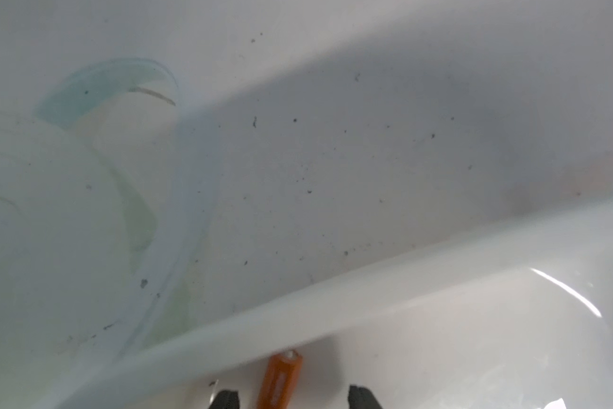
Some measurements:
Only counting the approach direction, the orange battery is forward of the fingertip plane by 9 millimetres.
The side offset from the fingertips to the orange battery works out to 3 millimetres left.
